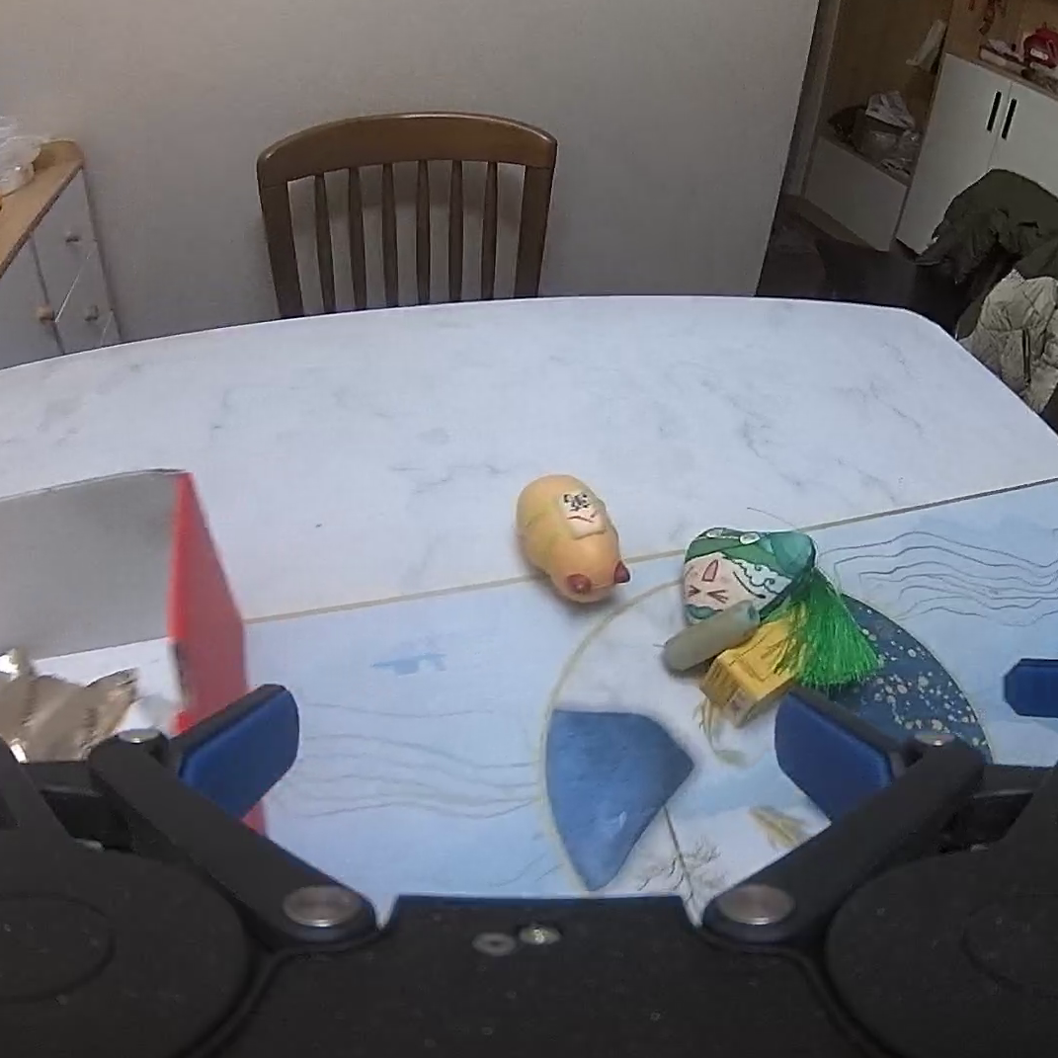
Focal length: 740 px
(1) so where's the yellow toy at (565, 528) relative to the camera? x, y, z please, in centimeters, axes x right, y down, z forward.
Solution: (1.1, 0.3, 37.1)
